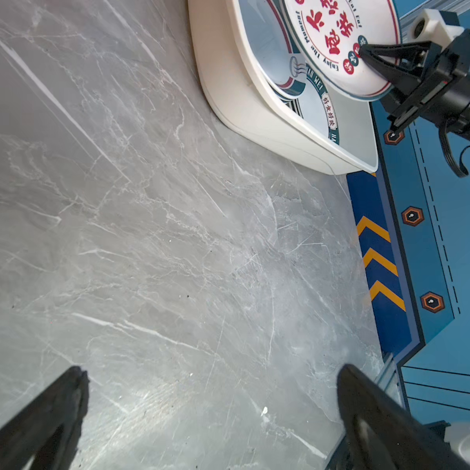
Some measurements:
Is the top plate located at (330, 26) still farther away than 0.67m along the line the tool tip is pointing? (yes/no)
No
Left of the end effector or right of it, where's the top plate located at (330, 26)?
Right
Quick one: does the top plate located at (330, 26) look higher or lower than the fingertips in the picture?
Higher
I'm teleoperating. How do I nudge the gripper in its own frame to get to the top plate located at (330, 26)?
Right 0.147m, up 0.151m, forward 0.324m
